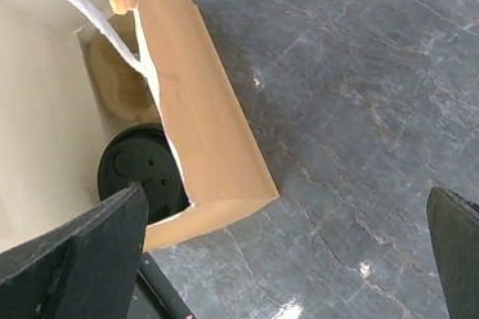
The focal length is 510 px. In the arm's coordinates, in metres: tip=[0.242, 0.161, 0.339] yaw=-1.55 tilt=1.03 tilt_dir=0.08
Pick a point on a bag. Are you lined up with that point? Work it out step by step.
Bag: pixel (7, 129)
Going straight down, the gripper lands at: (323, 210)
Offset right in the picture ≈ -0.187 m
Offset up in the picture ≈ 0.048 m
Picture right, in the arm's axes = (cos(yaw), sin(yaw)) = (cos(-1.55), sin(-1.55)) = (0.021, -1.000)
Picture up, in the arm's axes = (-sin(yaw), cos(yaw)) = (1.000, 0.021)
Move = offset right × picture right + offset up × picture up = -0.187 × (0.021, -1.000) + 0.048 × (1.000, 0.021) = (0.044, 0.188) m
Goal = tip + move = (0.242, 0.161) + (0.044, 0.188) = (0.286, 0.349) m
Distance to move = √(0.044² + 0.188²) = 0.193 m
Lined up (within 0.02 m)? 0.193 ≥ 0.02, so no
